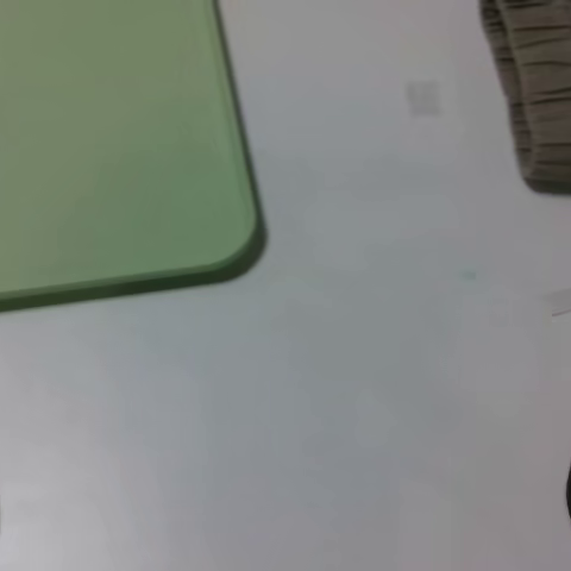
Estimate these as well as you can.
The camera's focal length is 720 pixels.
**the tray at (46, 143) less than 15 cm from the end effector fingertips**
No.

